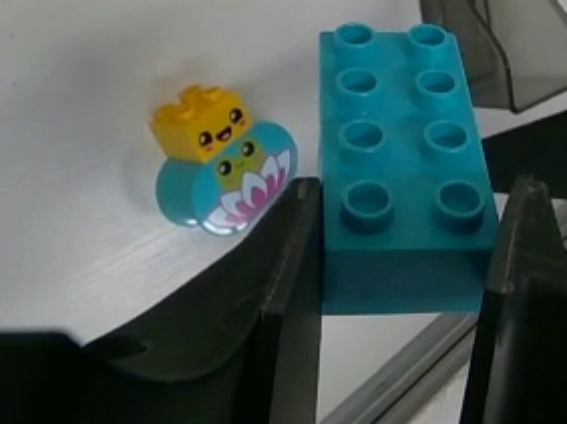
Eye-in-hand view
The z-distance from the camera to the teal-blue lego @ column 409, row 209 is 13.8 centimeters.
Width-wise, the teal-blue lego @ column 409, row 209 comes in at 3.0 centimeters.
